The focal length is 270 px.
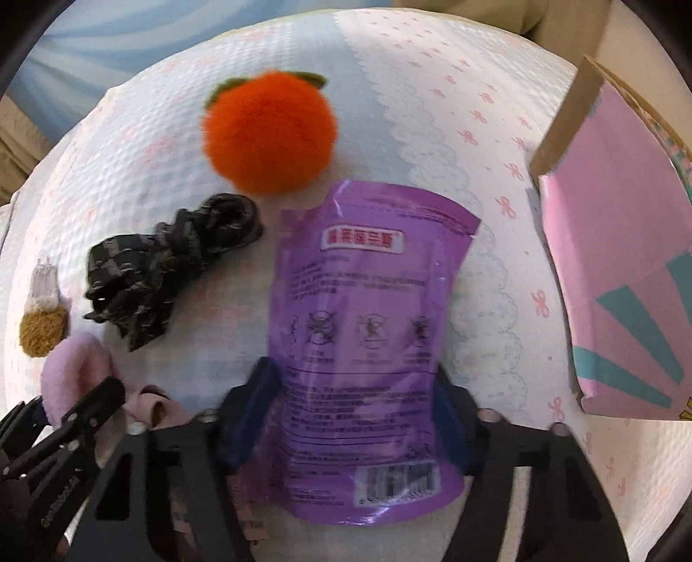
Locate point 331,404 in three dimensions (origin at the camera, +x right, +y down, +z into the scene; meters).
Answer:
(-0.005, 0.037, 0.084)

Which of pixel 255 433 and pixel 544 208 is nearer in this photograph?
pixel 255 433

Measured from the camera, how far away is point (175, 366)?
0.339ft

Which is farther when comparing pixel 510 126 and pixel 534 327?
pixel 510 126

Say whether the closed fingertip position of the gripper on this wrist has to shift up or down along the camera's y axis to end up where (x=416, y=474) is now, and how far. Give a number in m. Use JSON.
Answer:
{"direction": "down", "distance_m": 0.031}

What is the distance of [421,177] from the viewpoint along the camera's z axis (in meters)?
0.124

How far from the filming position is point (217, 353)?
104 millimetres

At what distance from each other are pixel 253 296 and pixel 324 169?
72 mm

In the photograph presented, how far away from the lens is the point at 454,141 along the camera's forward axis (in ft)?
0.432

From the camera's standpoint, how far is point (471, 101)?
0.474ft

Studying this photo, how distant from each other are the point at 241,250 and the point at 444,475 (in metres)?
0.131

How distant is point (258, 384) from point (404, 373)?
0.051 metres

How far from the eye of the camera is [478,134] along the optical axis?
0.134m

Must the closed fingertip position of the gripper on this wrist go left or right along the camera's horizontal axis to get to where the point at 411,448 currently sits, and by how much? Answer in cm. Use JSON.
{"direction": "right", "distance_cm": 2.3}

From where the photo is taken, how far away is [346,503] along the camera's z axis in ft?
0.245

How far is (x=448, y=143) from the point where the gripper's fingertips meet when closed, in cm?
14.0

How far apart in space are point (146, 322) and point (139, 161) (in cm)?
15.2

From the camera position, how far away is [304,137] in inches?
3.88

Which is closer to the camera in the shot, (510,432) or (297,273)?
(510,432)

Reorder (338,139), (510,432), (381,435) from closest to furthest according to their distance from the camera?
1. (510,432)
2. (381,435)
3. (338,139)

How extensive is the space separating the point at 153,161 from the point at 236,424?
0.197 m

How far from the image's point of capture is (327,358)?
3.40 inches

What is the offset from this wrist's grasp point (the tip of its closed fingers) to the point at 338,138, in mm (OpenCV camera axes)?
(-5, -127, 6)

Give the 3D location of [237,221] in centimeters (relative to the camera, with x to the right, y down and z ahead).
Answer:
(-4.7, -3.2, 10.7)

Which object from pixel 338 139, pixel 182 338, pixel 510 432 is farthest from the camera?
pixel 338 139

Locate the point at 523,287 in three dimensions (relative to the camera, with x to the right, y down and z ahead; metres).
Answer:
(0.084, -0.003, 0.105)
